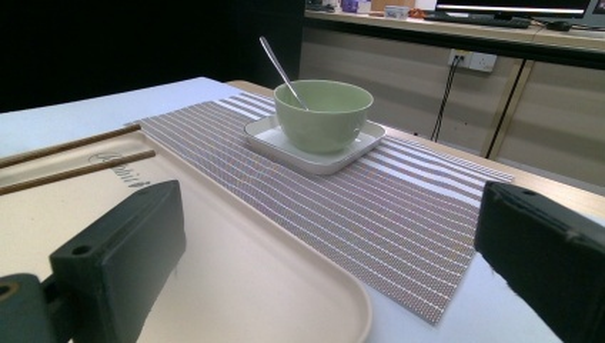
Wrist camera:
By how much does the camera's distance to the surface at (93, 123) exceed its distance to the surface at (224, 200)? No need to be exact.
approx. 6 inches
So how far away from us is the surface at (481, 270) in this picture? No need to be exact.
approx. 9 inches
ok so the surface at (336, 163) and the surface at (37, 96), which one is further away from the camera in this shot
the surface at (37, 96)
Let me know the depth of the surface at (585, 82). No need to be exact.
approx. 44 inches
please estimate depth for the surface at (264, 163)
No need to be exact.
approx. 14 inches
